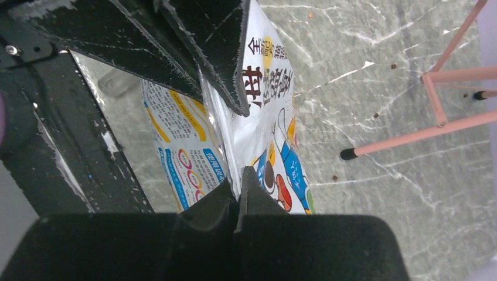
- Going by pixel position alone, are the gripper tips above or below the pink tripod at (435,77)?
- Below.
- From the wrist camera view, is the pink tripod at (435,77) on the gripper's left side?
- No
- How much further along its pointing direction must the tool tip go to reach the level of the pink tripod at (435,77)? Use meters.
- Approximately 0.271 m.
